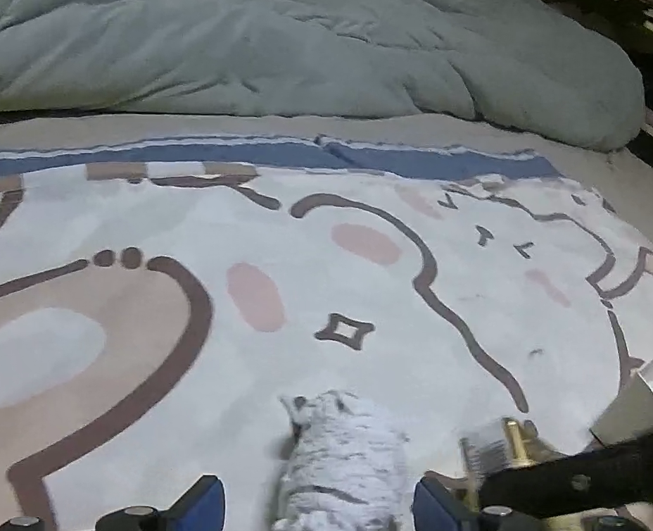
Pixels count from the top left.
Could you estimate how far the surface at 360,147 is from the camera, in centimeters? 53.6
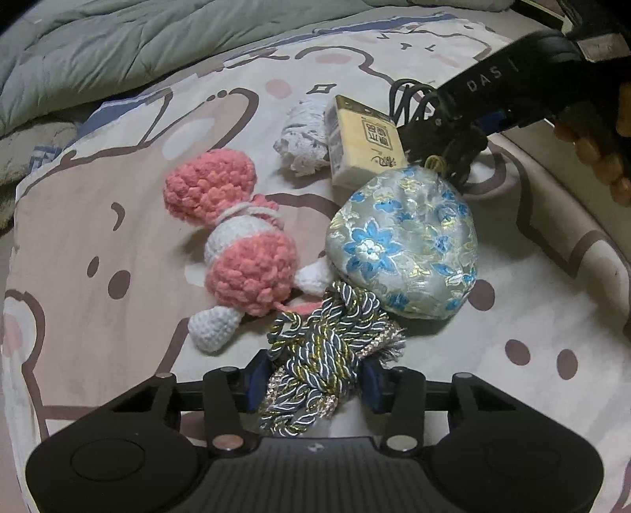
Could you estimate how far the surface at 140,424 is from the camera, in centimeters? 6.0
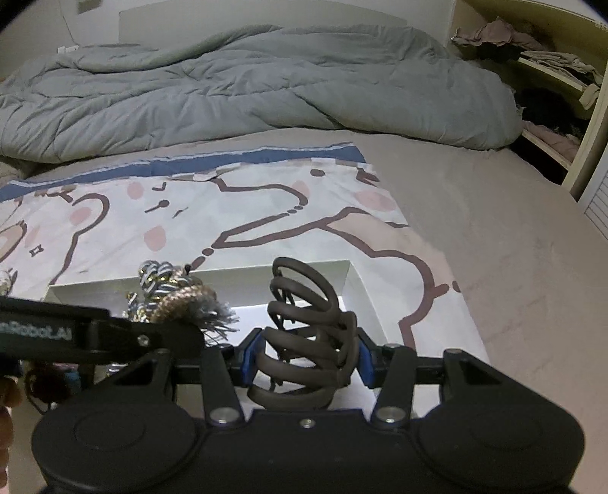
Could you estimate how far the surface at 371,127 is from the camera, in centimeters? 63.6
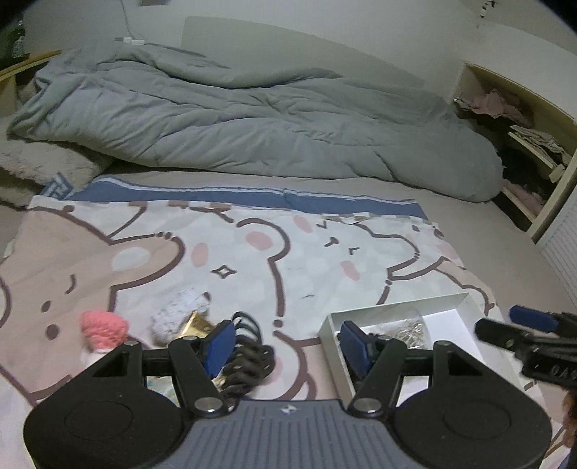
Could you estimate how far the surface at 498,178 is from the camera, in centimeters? 90.1
